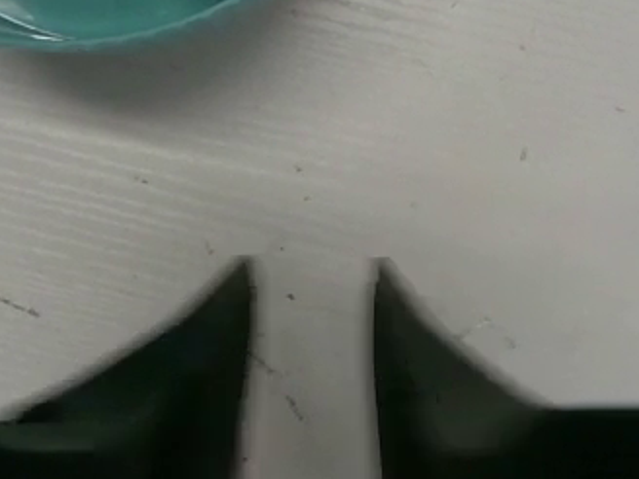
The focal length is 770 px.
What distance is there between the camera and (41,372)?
258mm

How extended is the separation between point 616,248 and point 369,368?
0.096 metres

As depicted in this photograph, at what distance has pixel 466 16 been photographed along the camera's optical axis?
0.242m

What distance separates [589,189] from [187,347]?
0.635 ft

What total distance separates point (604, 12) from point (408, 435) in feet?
0.712

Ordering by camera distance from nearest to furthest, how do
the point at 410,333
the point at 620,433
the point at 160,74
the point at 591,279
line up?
the point at 620,433 → the point at 410,333 → the point at 160,74 → the point at 591,279

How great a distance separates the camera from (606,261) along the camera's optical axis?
26.4cm

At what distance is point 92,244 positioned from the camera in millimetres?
250

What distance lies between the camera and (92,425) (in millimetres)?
73

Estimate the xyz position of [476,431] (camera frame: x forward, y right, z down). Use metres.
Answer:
(0.071, 0.015, 0.018)

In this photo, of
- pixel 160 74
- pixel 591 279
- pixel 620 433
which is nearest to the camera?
pixel 620 433

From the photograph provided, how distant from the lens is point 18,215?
246mm

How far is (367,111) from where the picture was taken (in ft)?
0.809

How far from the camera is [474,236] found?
0.258 meters

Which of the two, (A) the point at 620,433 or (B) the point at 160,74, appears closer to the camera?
(A) the point at 620,433

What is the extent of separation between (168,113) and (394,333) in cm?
15.9

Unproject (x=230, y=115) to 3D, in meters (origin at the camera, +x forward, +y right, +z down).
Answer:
(0.244, -0.028, -0.040)

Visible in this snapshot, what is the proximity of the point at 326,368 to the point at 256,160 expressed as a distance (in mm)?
75

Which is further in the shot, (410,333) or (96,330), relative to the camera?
(96,330)

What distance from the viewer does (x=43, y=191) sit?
24.5cm

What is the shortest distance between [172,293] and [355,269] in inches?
2.41

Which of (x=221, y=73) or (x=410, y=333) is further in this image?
(x=221, y=73)

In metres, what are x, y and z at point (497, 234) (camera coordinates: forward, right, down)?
(0.259, 0.061, -0.002)
